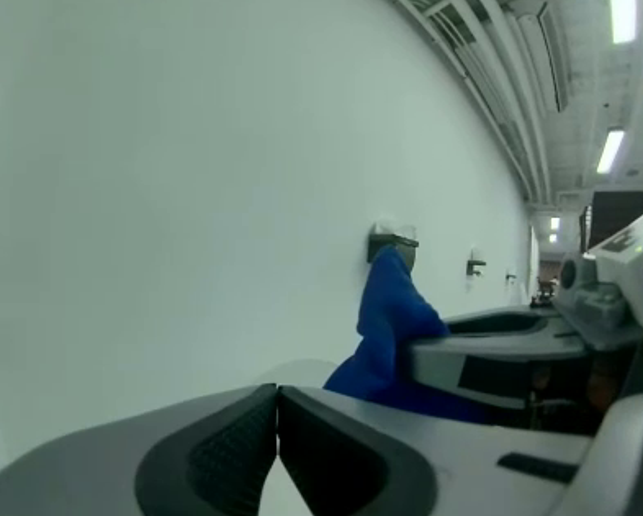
The cloth seen at <393, 343> — depth in inches? Answer "skip" if you can't see it. -> 5.3in
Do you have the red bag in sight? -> no
